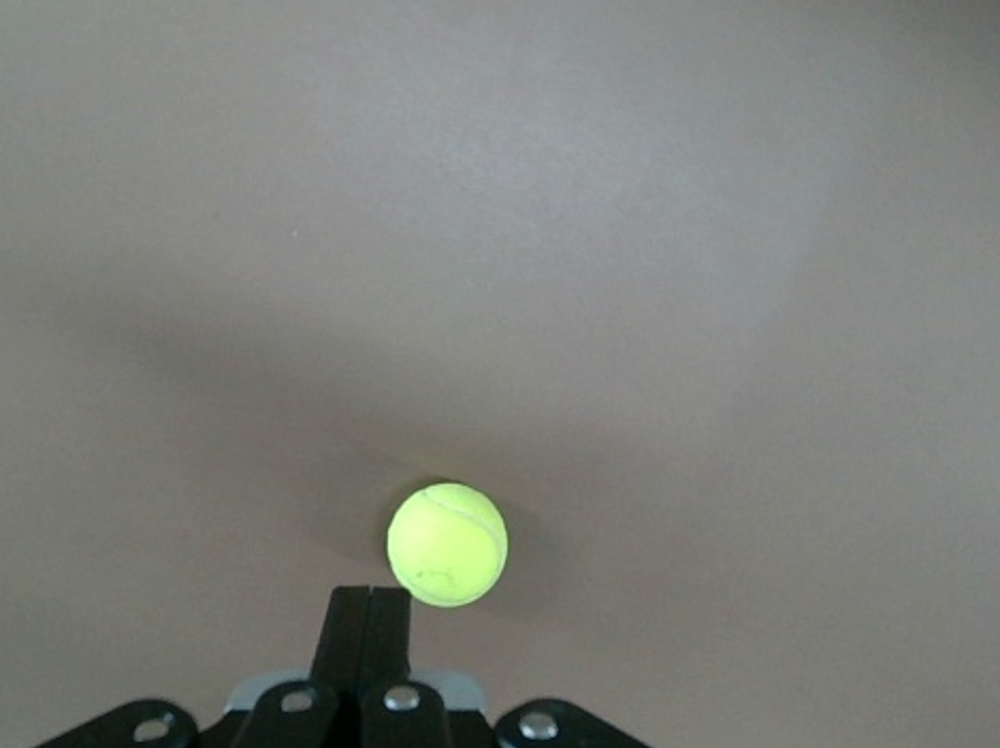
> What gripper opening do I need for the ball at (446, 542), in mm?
66 millimetres
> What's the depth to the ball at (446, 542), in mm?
439 millimetres
